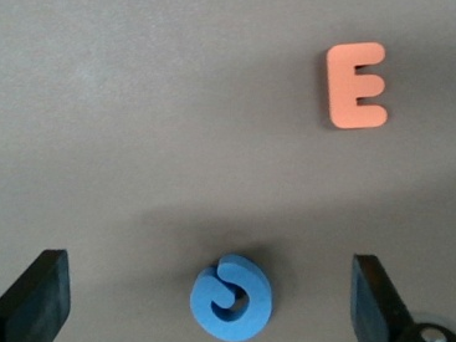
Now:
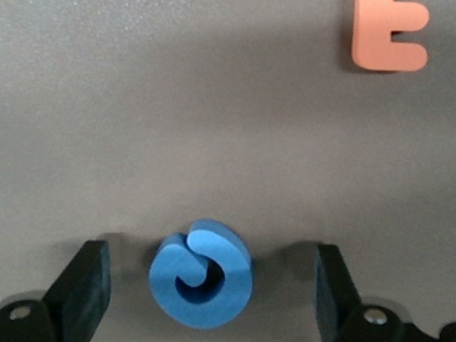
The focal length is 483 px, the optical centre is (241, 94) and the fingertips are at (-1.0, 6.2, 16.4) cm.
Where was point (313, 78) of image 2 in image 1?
[302, 137]
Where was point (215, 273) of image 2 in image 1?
[241, 296]
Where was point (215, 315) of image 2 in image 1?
[245, 329]
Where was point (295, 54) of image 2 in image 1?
[286, 120]
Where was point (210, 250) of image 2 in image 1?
[236, 278]
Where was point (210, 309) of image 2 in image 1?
[240, 325]
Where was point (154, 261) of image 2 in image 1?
[193, 290]
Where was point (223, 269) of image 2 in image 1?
[247, 292]
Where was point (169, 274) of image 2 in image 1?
[206, 299]
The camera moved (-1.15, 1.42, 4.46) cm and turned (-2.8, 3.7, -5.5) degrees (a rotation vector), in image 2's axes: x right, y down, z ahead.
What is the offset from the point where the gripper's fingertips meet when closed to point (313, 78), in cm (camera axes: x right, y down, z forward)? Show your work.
In image 1: (302, 137)
Lens distortion: small
Corrected for the turn = (302, 137) rotated by (2.8, -3.7, 5.5) degrees = (267, 117)
Parallax in x = 267 - 313 = -46 px
Pixels from centre = 267 - 241 = 26 px
Depth = (focal length * move right - pixels from centre * move ahead) / parallax = (483 * (-1.15) - 26 * 4.46) / (-46) = (-555.45 - 115.96) / (-46) = -671.41 / (-46) = 14.6 cm
Right of the camera = (x - centre x) * depth / focal length = (313 - 241) * 14.6 / 483 = 2.2 cm
Down from the camera = (y - centre y) * depth / focal length = (78 - 94) * 14.6 / 483 = -0.5 cm
From the fingertips = (right, down, depth) - fingertips = (2.2, -0.5, 14.6) - (-1.0, 6.2, 16.4) = (3.2, -6.7, -1.8) cm
Would closing now pinch that exact spot? no
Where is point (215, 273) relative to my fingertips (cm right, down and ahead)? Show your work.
In image 1: (241, 296)
Lens distortion: small
Corrected for the turn = (241, 296) rotated by (2.8, -3.7, 5.5) degrees = (192, 267)
Parallax in x = 192 - 215 = -23 px
Pixels from centre = 192 - 241 = -49 px
Depth = (focal length * move right - pixels from centre * move ahead) / parallax = (483 * (-1.15) - (-49) * 4.46) / (-23) = (-555.45 - (-218.54)) / (-23) = -336.91 / (-23) = 14.6 cm
Right of the camera = (x - centre x) * depth / focal length = (215 - 241) * 14.6 / 483 = -0.8 cm
Down from the camera = (y - centre y) * depth / focal length = (273 - 94) * 14.6 / 483 = 5.4 cm
From the fingertips = (right, down, depth) - fingertips = (-0.8, 5.4, 14.6) - (-1.0, 6.2, 16.4) = (0.2, -0.8, -1.8) cm
Would closing now pinch that exact spot? yes
